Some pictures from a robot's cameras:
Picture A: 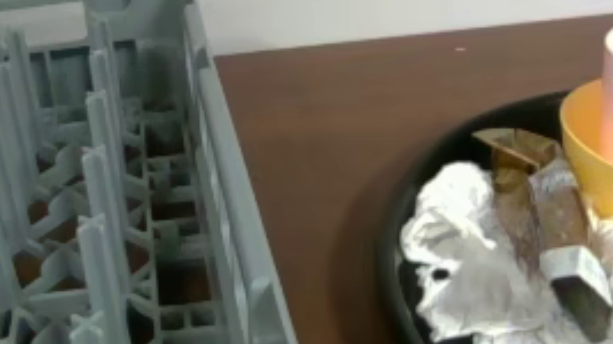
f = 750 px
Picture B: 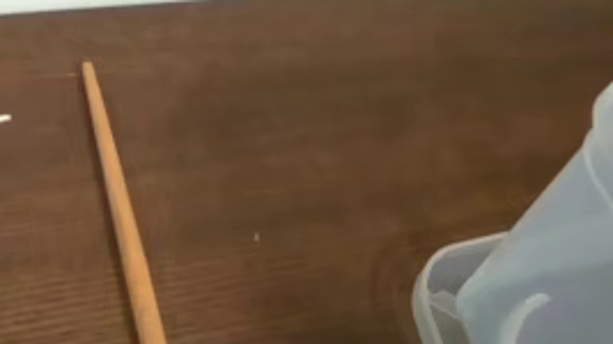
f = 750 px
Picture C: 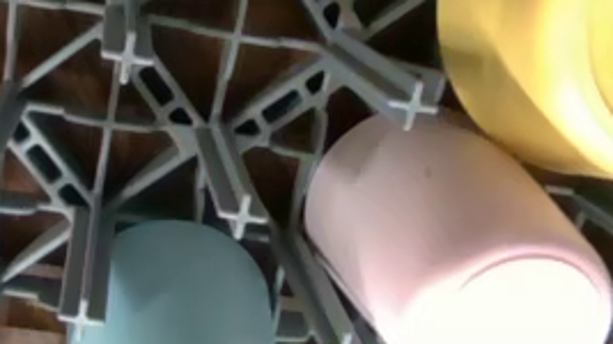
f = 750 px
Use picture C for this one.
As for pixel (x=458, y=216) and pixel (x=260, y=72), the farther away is pixel (x=260, y=72).
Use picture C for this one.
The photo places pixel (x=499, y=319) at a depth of twenty centimetres.
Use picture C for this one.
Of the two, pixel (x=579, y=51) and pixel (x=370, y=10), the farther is pixel (x=370, y=10).
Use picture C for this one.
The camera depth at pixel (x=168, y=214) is twenty-seven centimetres.
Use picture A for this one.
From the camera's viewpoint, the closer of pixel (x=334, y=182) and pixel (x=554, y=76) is pixel (x=334, y=182).
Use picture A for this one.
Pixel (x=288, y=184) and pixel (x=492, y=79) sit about twenty centimetres from each other.
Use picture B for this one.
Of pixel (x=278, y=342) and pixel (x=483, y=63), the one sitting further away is pixel (x=483, y=63).
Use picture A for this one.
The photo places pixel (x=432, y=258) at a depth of thirty-seven centimetres.
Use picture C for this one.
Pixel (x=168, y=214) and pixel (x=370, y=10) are ten centimetres apart.
